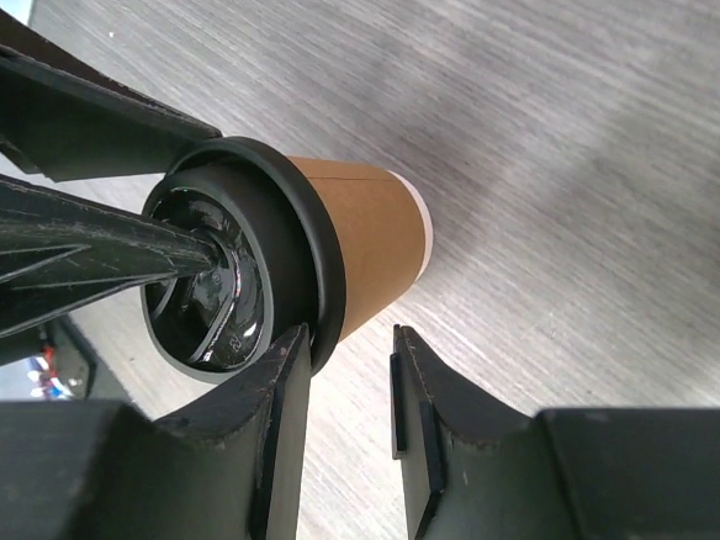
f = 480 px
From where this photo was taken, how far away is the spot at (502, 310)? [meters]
Approximately 0.206m.
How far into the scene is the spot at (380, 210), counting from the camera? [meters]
Approximately 0.174m.
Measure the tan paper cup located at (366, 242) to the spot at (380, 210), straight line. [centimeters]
Approximately 1.9cm.
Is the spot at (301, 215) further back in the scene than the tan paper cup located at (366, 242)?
Nope.
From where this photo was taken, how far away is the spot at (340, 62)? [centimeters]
Approximately 22.6cm.
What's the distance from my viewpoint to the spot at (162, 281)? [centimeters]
Approximately 17.0cm.
